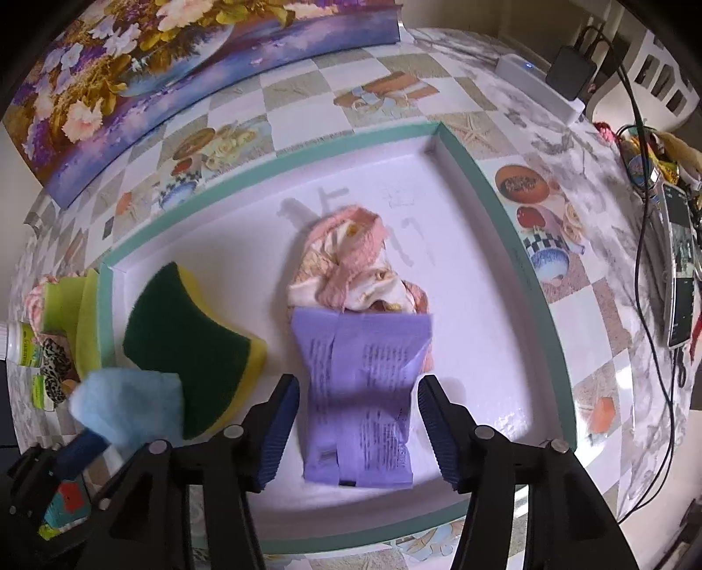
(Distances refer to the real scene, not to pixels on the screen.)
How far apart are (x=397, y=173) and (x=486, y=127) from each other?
0.113m

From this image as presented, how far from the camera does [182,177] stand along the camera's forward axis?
19.5 centimetres

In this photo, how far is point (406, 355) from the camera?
4.43 inches

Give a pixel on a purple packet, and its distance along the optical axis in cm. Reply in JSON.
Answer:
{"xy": [364, 342], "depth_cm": 11.5}

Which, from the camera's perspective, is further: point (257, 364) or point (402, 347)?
point (257, 364)

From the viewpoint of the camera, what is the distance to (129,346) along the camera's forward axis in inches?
5.21

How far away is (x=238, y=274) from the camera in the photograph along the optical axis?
167mm

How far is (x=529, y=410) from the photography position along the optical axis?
137 millimetres

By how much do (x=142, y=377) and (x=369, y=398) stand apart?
12.5 centimetres

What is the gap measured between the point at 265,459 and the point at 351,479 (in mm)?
76

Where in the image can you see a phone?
[680, 263]

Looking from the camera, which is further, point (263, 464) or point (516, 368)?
point (516, 368)

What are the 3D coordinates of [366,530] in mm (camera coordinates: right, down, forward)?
(6, 128, 117)

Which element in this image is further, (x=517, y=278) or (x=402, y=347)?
(x=517, y=278)

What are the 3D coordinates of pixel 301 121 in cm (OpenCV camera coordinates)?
(-4.8, -16.7, 19.4)

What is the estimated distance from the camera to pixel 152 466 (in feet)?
0.167

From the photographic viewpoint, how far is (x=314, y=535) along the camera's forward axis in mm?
121

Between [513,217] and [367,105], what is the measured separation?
15.9 centimetres

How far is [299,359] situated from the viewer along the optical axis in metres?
0.154
